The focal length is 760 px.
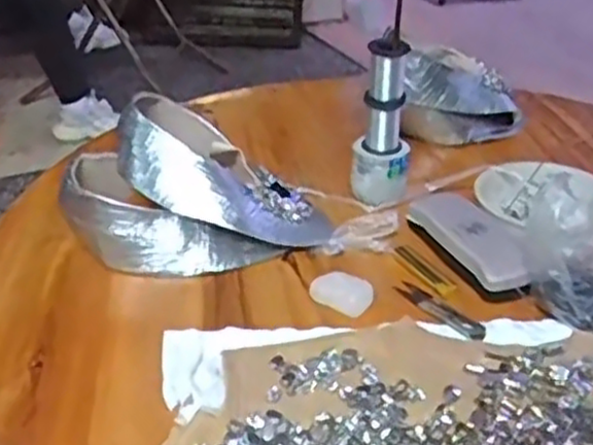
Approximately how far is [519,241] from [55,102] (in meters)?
1.881

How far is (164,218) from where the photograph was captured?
0.706 m

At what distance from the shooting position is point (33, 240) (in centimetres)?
72.5

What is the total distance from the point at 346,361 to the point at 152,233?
0.222 metres

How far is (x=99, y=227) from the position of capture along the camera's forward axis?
2.285 ft

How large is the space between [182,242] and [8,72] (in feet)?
6.672

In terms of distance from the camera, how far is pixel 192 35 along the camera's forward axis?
2.692m

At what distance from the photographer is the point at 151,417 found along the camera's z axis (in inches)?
21.73

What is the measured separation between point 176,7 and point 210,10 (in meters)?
0.120

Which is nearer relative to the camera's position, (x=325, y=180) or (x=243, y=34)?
(x=325, y=180)

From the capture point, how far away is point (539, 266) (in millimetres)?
658

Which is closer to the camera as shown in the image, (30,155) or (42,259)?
(42,259)

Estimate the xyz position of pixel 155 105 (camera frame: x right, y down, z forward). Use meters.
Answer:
(-0.139, -0.116, 0.767)

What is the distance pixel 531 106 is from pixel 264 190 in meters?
0.519

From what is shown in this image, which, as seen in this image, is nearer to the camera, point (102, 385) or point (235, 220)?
point (102, 385)

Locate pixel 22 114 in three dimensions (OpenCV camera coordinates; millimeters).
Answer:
(-800, -315, 2287)

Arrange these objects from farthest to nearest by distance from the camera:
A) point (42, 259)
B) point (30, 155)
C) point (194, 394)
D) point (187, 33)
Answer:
1. point (187, 33)
2. point (30, 155)
3. point (42, 259)
4. point (194, 394)

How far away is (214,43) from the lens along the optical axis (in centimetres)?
279.0

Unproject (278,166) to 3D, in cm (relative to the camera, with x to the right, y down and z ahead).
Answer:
(-2.1, -6.7, 91.4)

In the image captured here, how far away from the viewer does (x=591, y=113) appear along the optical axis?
1.026m

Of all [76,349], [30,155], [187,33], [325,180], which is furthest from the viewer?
[187,33]

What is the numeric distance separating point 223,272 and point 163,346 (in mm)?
113

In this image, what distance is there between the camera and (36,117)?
2281 mm
